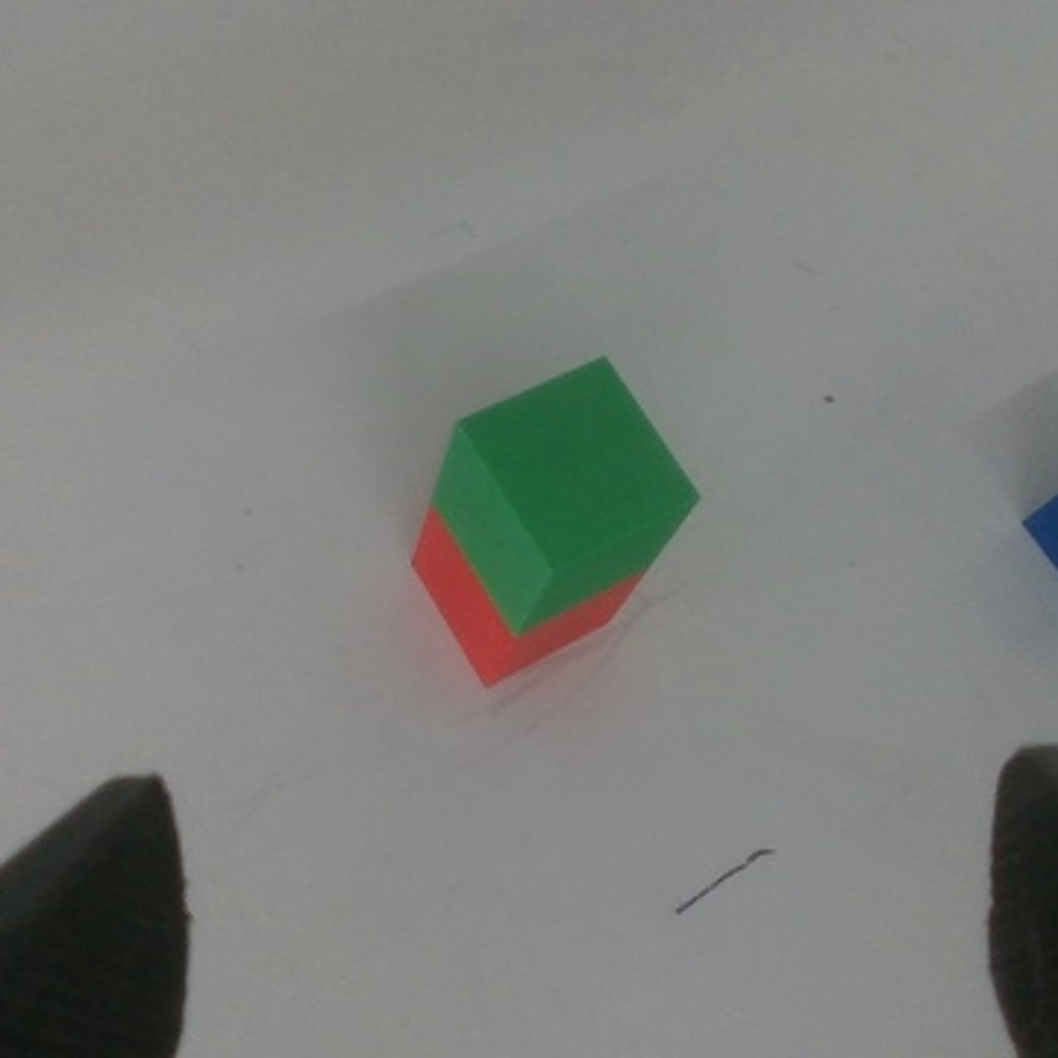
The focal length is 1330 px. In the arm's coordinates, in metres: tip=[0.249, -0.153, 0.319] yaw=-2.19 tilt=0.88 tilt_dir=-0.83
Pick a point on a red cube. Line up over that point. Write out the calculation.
Red cube: pixel (465, 601)
Spot straight below the gripper: below the picture
Error right in the picture: about 0.027 m
Error up in the picture: about 0.142 m
Picture right, in the arm's axes = (cos(yaw), sin(yaw)) = (cos(-2.19), sin(-2.19)) = (-0.580, -0.814)
Picture up, in the arm's axes = (-sin(yaw), cos(yaw)) = (0.814, -0.580)
Move = error right * picture right + error up * picture up = 0.027 * (-0.580, -0.814) + 0.142 * (0.814, -0.580) = (0.100, -0.104) m
New position = tip + move = (0.249, -0.153) + (0.100, -0.104) = (0.349, -0.257) m
Distance to move = sqrt(0.100^2 + (-0.104)^2) = 0.144 m
Lined up before moving (within 0.02 m)? 0.144 >= 0.02, so no
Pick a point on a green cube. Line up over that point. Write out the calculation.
Green cube: pixel (559, 483)
Spot straight below the gripper: below the picture
Error right in the picture: about 0.043 m
Error up in the picture: about 0.147 m
Picture right, in the arm's axes = (cos(yaw), sin(yaw)) = (cos(-2.19), sin(-2.19)) = (-0.580, -0.814)
Picture up, in the arm's axes = (-sin(yaw), cos(yaw)) = (0.814, -0.580)
Move = error right * picture right + error up * picture up = 0.043 * (-0.580, -0.814) + 0.147 * (0.814, -0.580) = (0.095, -0.120) m
New position = tip + move = (0.249, -0.153) + (0.095, -0.120) = (0.344, -0.273) m
Distance to move = sqrt(0.095^2 + (-0.120)^2) = 0.153 m
Lined up before moving (within 0.02 m)? 0.153 >= 0.02, so no
